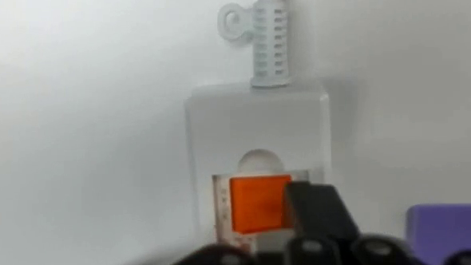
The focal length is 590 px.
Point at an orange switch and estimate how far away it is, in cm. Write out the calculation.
Location: (255, 191)
Edges: (260, 176), (263, 231)
Span in pixels = √((263 - 260)² + (231 - 176)²) = 55 px
Physical span ≈ 2.0 cm
Distance = focal length × physical span / span in pixels = 590 × 2.0 / 55 = 21.5 cm
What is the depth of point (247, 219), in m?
0.204
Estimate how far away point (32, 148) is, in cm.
24.2
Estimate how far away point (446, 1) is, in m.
0.219
